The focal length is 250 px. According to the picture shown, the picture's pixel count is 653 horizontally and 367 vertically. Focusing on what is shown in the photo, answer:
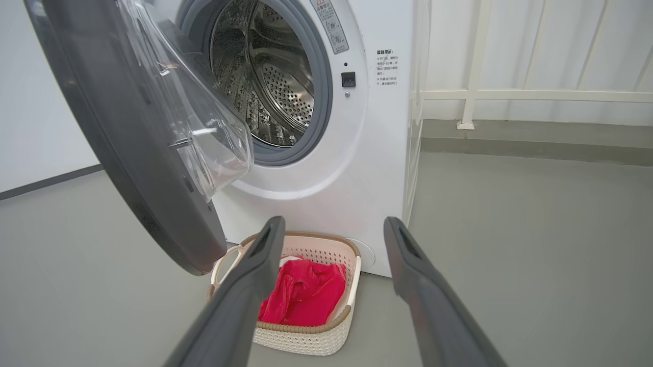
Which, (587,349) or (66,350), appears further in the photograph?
(66,350)

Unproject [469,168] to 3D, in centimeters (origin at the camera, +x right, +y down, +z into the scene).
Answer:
(57.8, -6.4, 97.7)

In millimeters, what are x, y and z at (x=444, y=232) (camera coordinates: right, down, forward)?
(346, 136, 709)

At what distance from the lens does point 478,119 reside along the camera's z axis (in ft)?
3.972

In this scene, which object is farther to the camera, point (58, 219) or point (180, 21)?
point (58, 219)

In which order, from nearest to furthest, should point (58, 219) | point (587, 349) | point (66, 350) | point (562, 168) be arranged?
point (587, 349) < point (66, 350) < point (562, 168) < point (58, 219)

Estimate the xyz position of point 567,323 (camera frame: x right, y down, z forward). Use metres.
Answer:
(0.470, 0.266, 0.454)

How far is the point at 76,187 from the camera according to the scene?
1.319 metres

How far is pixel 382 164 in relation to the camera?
426 mm

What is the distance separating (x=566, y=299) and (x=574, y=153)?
74.7 centimetres

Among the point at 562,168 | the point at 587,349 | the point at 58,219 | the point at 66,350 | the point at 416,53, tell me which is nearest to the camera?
the point at 416,53

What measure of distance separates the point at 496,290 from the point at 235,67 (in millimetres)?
847

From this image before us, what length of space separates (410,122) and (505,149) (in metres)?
0.892

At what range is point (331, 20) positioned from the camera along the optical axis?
0.352 meters

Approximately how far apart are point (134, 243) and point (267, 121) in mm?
635

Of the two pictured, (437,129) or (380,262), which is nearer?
(380,262)

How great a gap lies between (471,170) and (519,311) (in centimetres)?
59.5

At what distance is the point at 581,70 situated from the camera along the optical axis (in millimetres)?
925

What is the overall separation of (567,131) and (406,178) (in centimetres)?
106.7

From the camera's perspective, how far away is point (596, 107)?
1011mm

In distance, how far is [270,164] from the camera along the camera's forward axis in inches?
21.68

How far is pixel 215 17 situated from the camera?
45.8cm

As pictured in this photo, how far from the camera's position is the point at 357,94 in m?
0.396
